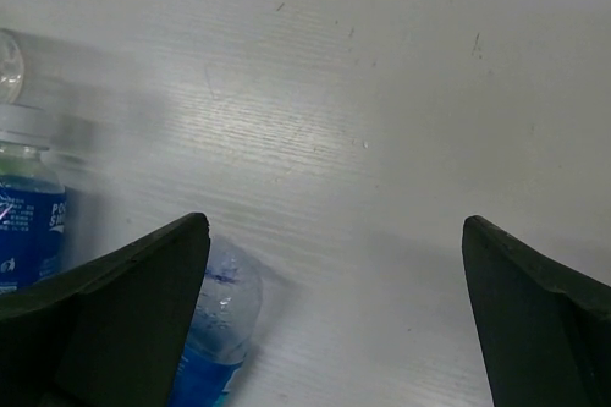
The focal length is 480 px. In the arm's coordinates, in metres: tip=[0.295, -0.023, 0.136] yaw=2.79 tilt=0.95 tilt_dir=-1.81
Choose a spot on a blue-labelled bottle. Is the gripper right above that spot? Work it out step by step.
Blue-labelled bottle: at (7, 201)
Spot straight below the gripper: (378, 213)
Gap right in the image ~ -0.194 m
Gap up in the image ~ 0.006 m
Image right, in the arm's axes = (cos(yaw), sin(yaw)) = (cos(2.79), sin(2.79)) = (-0.939, 0.344)
Image up, in the arm's axes = (-sin(yaw), cos(yaw)) = (-0.344, -0.939)
Move = gap right * image right + gap up * image up = -0.194 * (-0.939, 0.344) + 0.006 * (-0.344, -0.939) = (0.180, -0.072) m
Target = tip + move = (0.295, -0.023) + (0.180, -0.072) = (0.475, -0.095) m
Length of the move = sqrt(0.180**2 + (-0.072)**2) = 0.194 m
Lined up (within 0.02 m)? 0.194 >= 0.02, so no
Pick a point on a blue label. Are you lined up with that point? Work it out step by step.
Blue label: at (5, 229)
Spot straight below the gripper: (378, 213)
Gap right in the image ~ -0.194 m
Gap up in the image ~ -0.009 m
Image right, in the arm's axes = (cos(yaw), sin(yaw)) = (cos(2.79), sin(2.79)) = (-0.939, 0.344)
Image up, in the arm's axes = (-sin(yaw), cos(yaw)) = (-0.344, -0.939)
Move = gap right * image right + gap up * image up = -0.194 * (-0.939, 0.344) + (-0.009) * (-0.344, -0.939) = (0.185, -0.058) m
Target = tip + move = (0.295, -0.023) + (0.185, -0.058) = (0.480, -0.081) m
Length of the move = sqrt(0.185**2 + (-0.058)**2) = 0.194 m
Lined up (within 0.02 m)? 0.194 >= 0.02, so no
